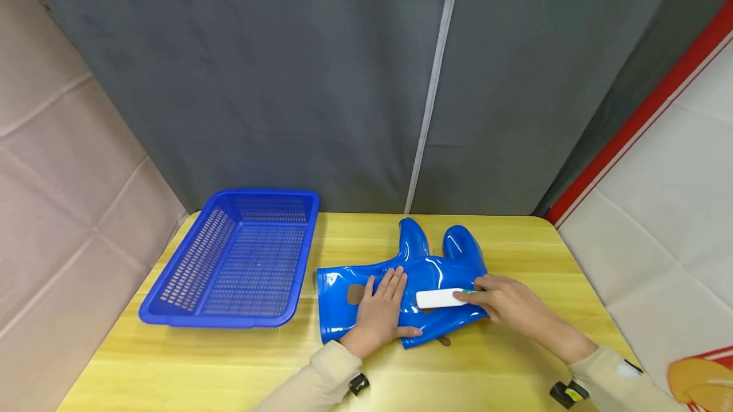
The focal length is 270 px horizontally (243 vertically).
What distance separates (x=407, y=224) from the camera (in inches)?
24.72

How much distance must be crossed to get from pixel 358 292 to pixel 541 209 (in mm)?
587

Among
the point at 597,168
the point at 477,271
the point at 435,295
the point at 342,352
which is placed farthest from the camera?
the point at 597,168

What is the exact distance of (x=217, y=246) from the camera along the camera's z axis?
0.630 meters

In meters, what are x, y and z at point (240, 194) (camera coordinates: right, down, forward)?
(-0.315, -0.029, 0.660)

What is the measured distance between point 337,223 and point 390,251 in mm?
166

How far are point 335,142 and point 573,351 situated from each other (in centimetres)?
54.4

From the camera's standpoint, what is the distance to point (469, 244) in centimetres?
61.1

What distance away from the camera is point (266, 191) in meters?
0.664

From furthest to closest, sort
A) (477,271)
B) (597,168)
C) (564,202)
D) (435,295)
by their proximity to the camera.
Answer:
(564,202), (597,168), (477,271), (435,295)

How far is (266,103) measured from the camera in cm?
50.4

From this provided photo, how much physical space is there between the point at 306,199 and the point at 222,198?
20.3 centimetres

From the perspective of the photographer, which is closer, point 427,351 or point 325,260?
point 427,351

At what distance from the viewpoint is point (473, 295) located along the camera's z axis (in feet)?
1.452

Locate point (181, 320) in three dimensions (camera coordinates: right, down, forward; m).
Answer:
(-0.307, 0.212, 0.441)

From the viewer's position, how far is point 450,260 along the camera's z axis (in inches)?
22.48

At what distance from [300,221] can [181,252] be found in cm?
26.4

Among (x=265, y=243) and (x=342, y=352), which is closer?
(x=342, y=352)

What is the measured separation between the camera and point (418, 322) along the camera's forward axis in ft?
1.662

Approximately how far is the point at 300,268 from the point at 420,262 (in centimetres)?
24.8

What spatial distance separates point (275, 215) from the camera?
70.1cm

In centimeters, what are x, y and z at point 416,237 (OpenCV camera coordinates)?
(10.9, 8.0, 59.4)

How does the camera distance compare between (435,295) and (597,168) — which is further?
(597,168)
